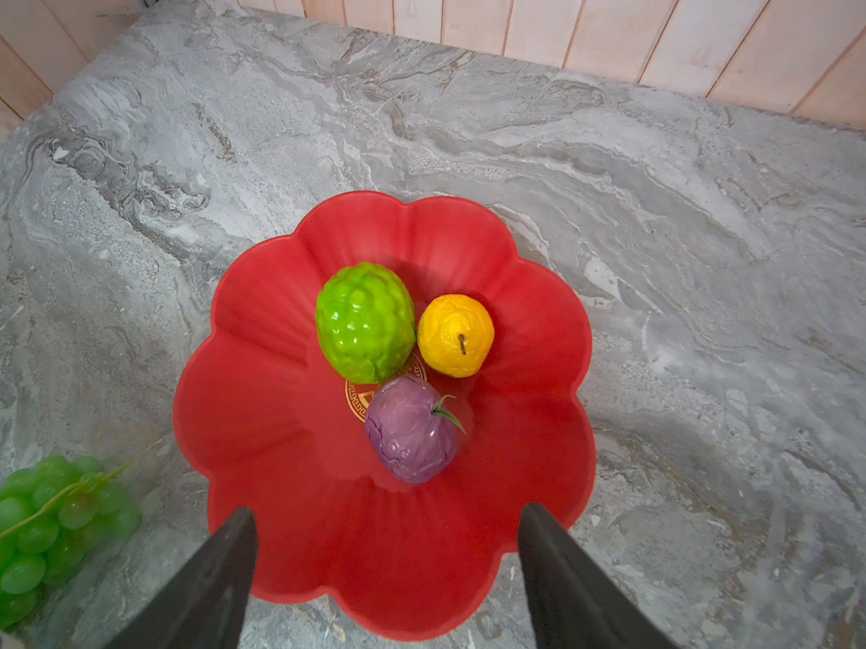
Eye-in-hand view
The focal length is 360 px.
The bowl at (x=248, y=393) is placed, relative to the purple fruit at (x=412, y=430), to the left in this shot.
The horizontal direction the bowl at (x=248, y=393) must move in the image to reach the yellow fruit at (x=456, y=336) is right.
Along the image's vertical axis, the bumpy green ball at (x=365, y=322) is displaced from the purple fruit at (x=412, y=430) in this direction: up.
Going from the yellow fruit at (x=456, y=336) to the bumpy green ball at (x=365, y=322) in camera left/right, up/down and forward/back terms: 0.053 m to the left, 0.007 m up and 0.000 m back.
